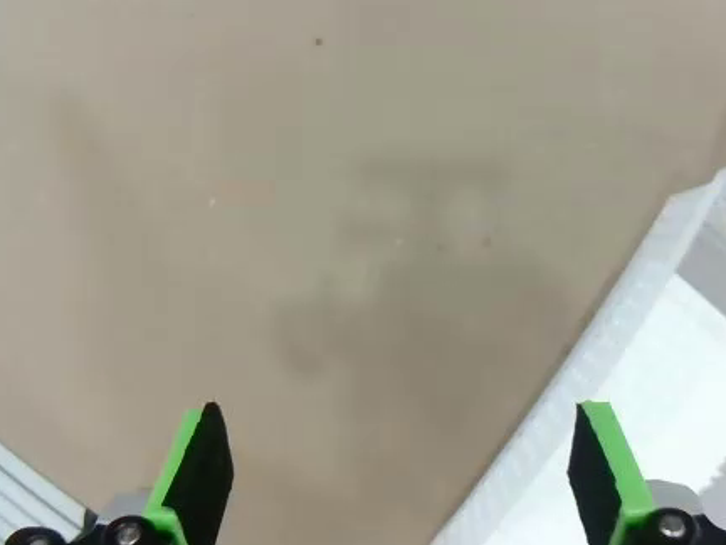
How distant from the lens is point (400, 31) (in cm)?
33.5

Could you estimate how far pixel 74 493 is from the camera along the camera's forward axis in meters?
0.376

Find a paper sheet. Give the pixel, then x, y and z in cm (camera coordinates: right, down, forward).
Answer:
[704, 370], at (21.6, 6.5, 34.2)

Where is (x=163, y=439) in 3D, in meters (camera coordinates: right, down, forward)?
(-0.128, 0.107, 0.367)

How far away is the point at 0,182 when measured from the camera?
1.173 feet

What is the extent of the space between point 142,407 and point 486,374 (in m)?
0.215

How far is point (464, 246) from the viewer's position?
34.5 centimetres

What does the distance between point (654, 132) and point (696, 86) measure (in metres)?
0.044

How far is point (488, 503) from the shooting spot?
321 millimetres

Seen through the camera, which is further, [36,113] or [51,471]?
[51,471]

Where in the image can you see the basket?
(520,520)

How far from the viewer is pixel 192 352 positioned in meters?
0.360

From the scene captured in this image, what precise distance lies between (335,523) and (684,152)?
31.8cm

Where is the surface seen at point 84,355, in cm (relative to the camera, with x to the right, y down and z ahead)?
(-18.0, 5.4, 36.5)

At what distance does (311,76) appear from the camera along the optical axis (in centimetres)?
34.0

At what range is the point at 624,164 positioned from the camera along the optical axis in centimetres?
33.5

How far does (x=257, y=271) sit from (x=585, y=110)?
21.4 cm

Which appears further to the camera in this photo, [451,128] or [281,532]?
[281,532]

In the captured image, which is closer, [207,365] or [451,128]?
[451,128]
